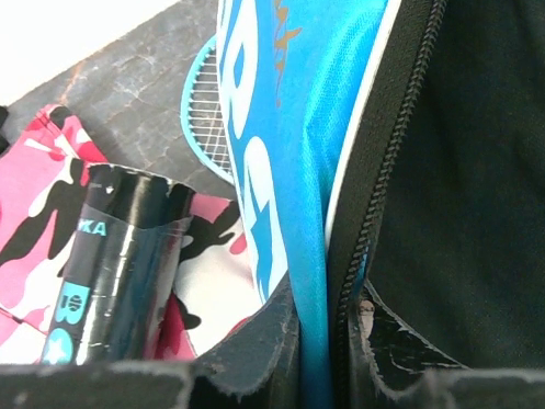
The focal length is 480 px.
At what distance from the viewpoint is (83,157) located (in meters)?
0.411

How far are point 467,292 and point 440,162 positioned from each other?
2.39 inches

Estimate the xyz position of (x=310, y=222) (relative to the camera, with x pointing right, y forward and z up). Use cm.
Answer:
(0.9, 10.6, -0.4)

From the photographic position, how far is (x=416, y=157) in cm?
21.7

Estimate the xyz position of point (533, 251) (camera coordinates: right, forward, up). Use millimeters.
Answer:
(109, 185, -20)

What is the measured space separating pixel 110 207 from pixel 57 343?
0.085 m

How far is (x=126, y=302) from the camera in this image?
300 mm

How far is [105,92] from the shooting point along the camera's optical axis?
470 millimetres

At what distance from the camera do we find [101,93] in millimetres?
471

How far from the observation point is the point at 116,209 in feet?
0.998

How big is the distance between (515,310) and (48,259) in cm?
33.8

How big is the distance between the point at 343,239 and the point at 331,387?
0.103 ft

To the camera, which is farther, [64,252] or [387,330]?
[64,252]

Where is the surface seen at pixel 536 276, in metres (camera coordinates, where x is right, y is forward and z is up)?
(0.110, 0.185, -0.030)

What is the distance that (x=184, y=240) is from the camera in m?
0.361

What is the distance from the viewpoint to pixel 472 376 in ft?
0.104

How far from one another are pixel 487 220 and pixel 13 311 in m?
0.351

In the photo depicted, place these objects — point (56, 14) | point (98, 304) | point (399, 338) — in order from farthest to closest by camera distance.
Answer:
point (56, 14)
point (98, 304)
point (399, 338)

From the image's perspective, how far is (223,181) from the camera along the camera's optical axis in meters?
0.402

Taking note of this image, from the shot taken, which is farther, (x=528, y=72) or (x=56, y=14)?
(x=56, y=14)

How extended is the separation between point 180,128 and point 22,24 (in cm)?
18.4

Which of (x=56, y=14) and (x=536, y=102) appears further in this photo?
(x=56, y=14)

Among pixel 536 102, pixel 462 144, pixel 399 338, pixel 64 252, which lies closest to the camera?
pixel 399 338
